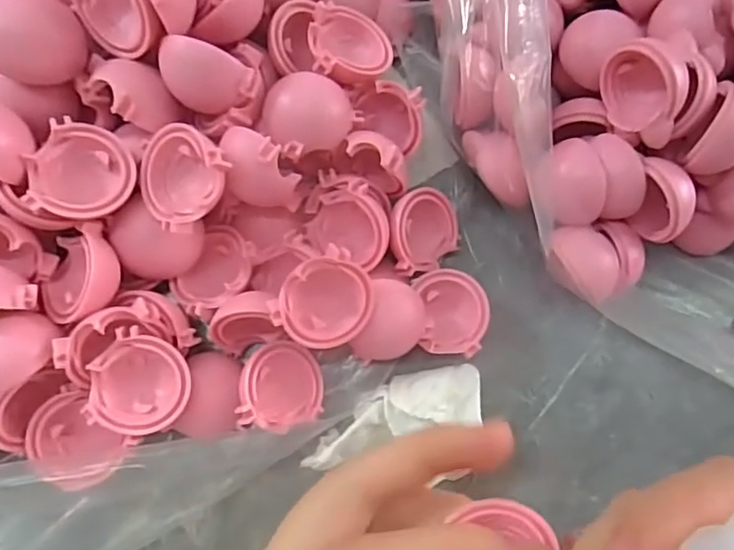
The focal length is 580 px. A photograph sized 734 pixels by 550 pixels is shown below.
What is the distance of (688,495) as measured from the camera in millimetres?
114

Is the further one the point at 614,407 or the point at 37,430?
the point at 614,407

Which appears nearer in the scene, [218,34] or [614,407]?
[218,34]

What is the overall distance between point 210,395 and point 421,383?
70mm

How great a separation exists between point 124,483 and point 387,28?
0.184m

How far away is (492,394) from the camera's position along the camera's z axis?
213 millimetres

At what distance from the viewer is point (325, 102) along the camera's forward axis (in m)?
0.193

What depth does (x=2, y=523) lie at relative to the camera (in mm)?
189

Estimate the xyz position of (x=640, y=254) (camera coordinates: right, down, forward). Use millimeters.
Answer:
(97, -7, 200)

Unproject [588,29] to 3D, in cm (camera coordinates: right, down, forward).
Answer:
(7.7, -8.5, 19.5)

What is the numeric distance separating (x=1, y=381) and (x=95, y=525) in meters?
0.054

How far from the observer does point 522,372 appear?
216mm

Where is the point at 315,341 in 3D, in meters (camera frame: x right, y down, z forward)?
(-0.016, 0.021, 0.183)

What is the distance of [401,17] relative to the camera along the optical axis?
0.740 feet

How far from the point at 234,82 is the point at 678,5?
5.92 inches

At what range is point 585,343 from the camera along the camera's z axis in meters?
0.216

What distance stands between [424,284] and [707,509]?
0.372ft

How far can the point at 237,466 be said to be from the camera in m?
0.198

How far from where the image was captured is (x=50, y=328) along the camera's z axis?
0.601 ft

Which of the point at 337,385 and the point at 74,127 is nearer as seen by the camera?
the point at 74,127
